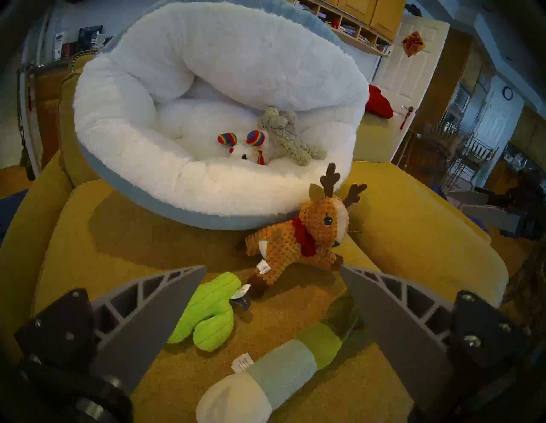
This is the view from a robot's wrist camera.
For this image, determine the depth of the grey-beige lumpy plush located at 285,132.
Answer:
It's roughly 0.354 meters from the lens.
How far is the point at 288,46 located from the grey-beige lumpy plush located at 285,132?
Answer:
It comes to 0.132 meters.
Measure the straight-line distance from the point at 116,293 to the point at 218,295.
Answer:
About 0.169 meters apart.
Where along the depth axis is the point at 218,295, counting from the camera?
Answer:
0.225 meters or so.
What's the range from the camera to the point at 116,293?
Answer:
It's roughly 0.068 meters from the lens.
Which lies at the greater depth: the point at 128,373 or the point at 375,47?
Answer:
Looks like the point at 375,47.
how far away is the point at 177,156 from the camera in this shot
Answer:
The camera is 0.266 meters from the point at 177,156.
